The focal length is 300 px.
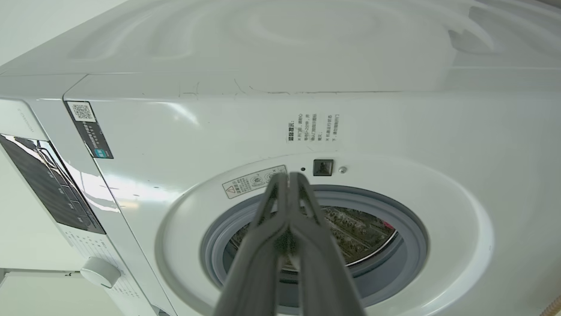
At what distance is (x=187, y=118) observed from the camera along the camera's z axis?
0.907ft

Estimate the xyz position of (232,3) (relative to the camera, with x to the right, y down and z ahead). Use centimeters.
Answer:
(-9.5, -30.3, 58.7)

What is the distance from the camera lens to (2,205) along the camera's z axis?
104.9 cm

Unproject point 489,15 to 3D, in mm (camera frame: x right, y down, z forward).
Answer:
(359, -245, 502)

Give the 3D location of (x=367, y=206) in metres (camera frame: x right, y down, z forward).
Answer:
(0.108, 0.060, 0.370)

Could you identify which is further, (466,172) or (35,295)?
(35,295)

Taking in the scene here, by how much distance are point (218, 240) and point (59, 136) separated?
22.6 cm

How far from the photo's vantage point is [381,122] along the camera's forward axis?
0.906 ft

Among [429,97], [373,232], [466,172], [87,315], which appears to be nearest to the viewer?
[429,97]

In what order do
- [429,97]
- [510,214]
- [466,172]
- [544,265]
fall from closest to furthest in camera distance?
[429,97] < [466,172] < [510,214] < [544,265]

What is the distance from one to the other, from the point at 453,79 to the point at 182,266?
17.28 inches

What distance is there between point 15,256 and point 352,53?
1.59 m

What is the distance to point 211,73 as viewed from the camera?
0.30 m

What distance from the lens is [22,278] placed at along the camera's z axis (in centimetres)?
126.1

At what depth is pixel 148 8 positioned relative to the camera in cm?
54.8

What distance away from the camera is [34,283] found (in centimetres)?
124.1

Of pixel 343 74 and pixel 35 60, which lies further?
pixel 35 60

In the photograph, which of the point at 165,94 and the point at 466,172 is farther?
the point at 466,172

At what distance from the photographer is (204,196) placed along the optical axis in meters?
0.36

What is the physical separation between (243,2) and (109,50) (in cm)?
33.6

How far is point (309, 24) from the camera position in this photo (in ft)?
1.47

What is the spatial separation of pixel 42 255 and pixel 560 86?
65.29 inches

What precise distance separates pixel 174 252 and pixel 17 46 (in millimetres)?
720
